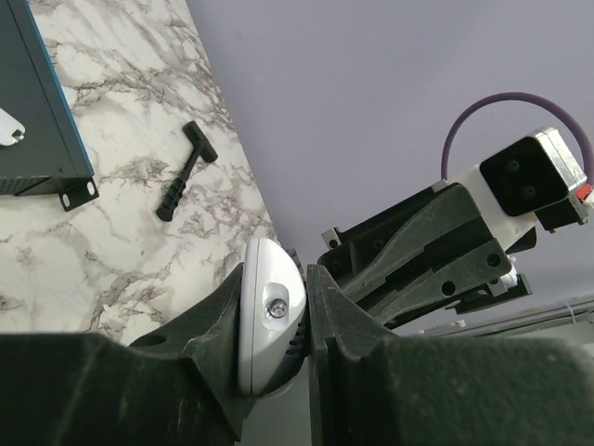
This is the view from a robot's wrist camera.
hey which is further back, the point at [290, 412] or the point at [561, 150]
the point at [290, 412]

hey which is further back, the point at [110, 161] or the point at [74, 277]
the point at [110, 161]

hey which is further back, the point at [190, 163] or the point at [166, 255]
the point at [190, 163]

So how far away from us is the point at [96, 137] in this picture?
40.3cm

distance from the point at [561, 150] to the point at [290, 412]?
56.2cm

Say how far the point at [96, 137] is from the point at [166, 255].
15.6cm

